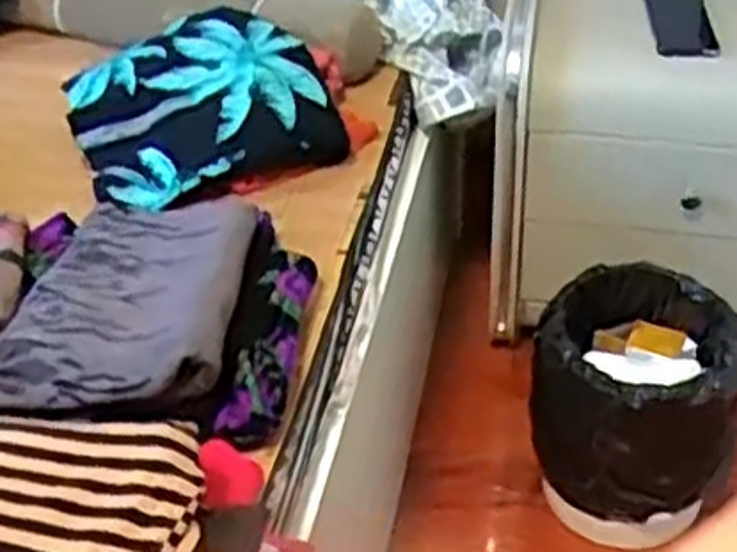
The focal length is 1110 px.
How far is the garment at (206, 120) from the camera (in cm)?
121.0
